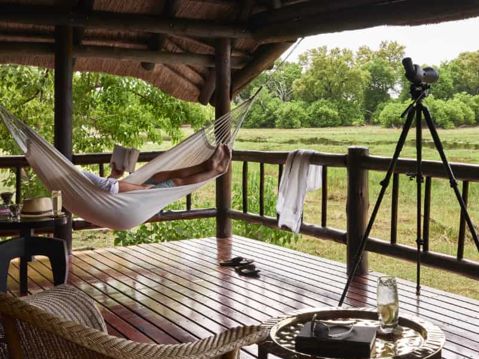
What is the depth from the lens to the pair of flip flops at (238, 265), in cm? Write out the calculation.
Opposite edges: (219, 262), (259, 273)
True span parallel to the image plane ≈ 29.2 cm
Apparent span = √((259 - 219)² + (273 - 262)²) = 41 px
Focal length ≈ 590 px
Distance from the camera = focal length · true span / apparent span = 590 · 29.2 / 41 = 420.2 cm
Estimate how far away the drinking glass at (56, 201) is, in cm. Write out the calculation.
Opposite edges: (56, 190), (57, 215)
True span parallel to the image plane ≈ 16.1 cm
Apparent span = √((57 - 56)² + (215 - 190)²) = 25 px
Distance from the camera = focal length · true span / apparent span = 590 · 16.1 / 25 = 380.0 cm
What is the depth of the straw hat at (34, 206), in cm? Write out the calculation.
Opposite edges: (20, 209), (52, 206)
True span parallel to the image plane ≈ 19.1 cm
Apparent span = √((52 - 20)² + (209 - 206)²) = 32 px
Distance from the camera = focal length · true span / apparent span = 590 · 19.1 / 32 = 352.2 cm
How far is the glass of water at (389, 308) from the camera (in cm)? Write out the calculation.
Opposite edges: (387, 275), (387, 333)
True span parallel to the image plane ≈ 18.0 cm
Apparent span = 333 - 275 = 58 px
Distance from the camera = focal length · true span / apparent span = 590 · 18.0 / 58 = 183.1 cm
